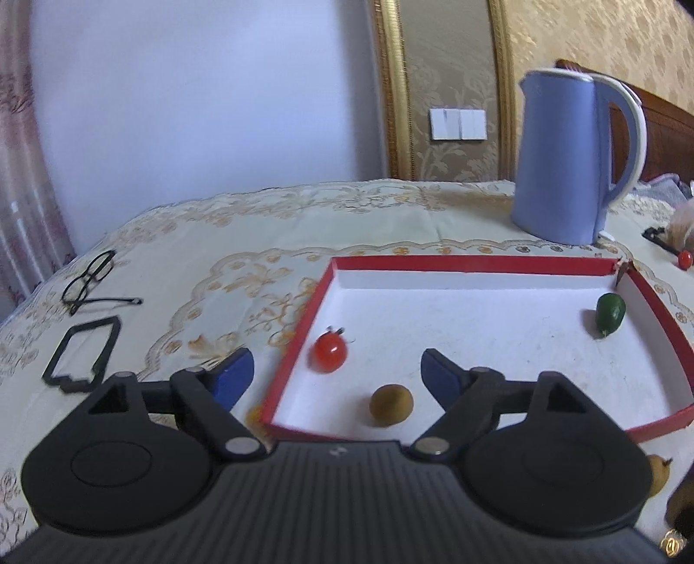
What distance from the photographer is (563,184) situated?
327 millimetres

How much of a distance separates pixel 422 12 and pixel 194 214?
2.598ft

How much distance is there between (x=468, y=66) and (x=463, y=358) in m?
0.863

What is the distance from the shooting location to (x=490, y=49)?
689mm

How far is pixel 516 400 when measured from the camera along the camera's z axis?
0.255 feet

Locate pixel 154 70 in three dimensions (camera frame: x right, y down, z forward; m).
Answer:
(-0.565, -0.632, 0.732)

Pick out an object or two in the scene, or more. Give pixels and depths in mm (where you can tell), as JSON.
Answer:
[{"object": "blue kettle", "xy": [564, 156], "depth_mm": 312}, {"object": "brown longan", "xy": [390, 405], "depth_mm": 174}, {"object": "yellowish fruit", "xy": [659, 475]}, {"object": "green fruit", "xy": [610, 314], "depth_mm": 200}, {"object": "cherry tomato", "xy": [328, 352], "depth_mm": 223}]

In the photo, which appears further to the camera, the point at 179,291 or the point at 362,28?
the point at 362,28

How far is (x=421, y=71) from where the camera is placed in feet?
2.402

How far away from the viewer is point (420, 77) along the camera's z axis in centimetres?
73.9

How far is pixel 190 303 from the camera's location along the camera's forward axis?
1.088 ft

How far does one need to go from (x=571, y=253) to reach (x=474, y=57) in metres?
0.702

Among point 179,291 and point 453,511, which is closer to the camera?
point 453,511

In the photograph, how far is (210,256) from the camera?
17.15 inches

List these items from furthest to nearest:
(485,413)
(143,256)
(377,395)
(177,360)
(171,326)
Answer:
(143,256), (171,326), (177,360), (377,395), (485,413)

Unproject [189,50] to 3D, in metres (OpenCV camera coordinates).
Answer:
(-0.443, -0.671, 0.720)

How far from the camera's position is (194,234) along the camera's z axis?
1.696 ft

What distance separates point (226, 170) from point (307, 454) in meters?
0.993
